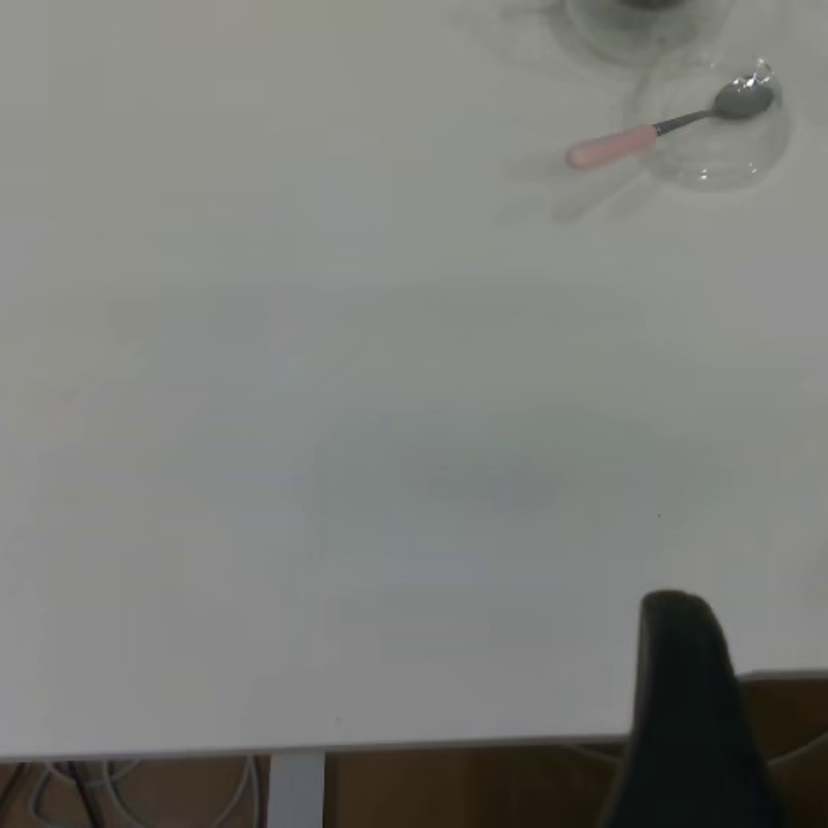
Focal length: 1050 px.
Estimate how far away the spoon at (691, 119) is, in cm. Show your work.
Physical size ≈ 12.1 cm
Endpoints: (577, 167), (770, 87)
Size in the image = sqrt((770 - 577)^2 + (167 - 87)^2) = 209 px
Distance from the camera = focal length * physical size / size in the image = 1050 * 12.1 / 209 = 60.8 cm
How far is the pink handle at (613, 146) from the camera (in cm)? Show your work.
Physical size ≈ 5.1 cm
Endpoints: (567, 160), (656, 134)
Size in the image = sqrt((656 - 567)^2 + (160 - 134)^2) = 93 px
Distance from the camera = focal length * physical size / size in the image = 1050 * 5.1 / 93 = 57.6 cm
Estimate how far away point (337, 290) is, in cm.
53.8
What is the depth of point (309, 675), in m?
0.458
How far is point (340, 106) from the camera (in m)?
0.589
